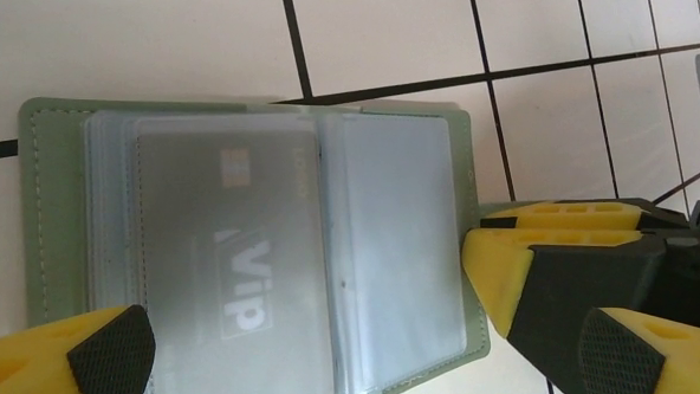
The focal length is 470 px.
Q: To move the grey credit card near (220, 276) toward the frame edge it is already nearest, should the wrist yaw right or left?
A: right
Q: Suppose the picture is rotated 270 degrees counterclockwise. Is the grey credit card near (220, 276) then in the bottom or top half?
A: top
